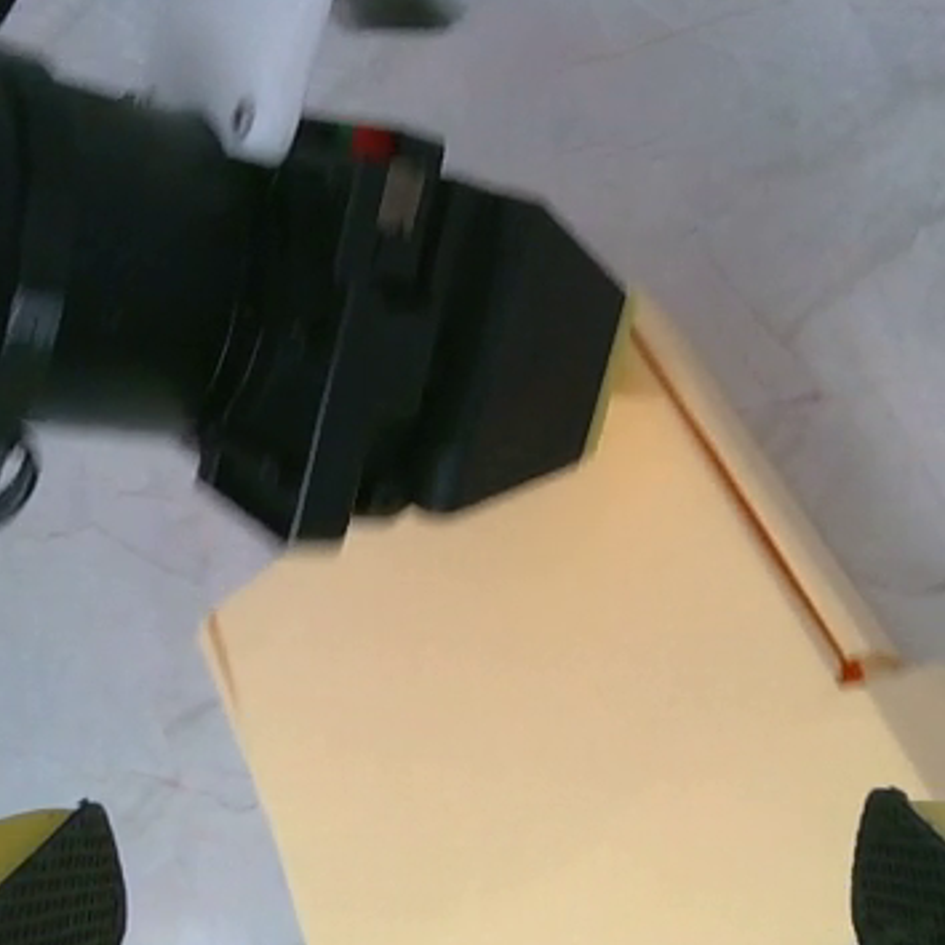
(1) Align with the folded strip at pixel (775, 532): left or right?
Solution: Right.
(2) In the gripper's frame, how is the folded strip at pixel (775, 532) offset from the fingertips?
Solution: 6.0 cm right, 3.3 cm down, 11.7 cm forward.
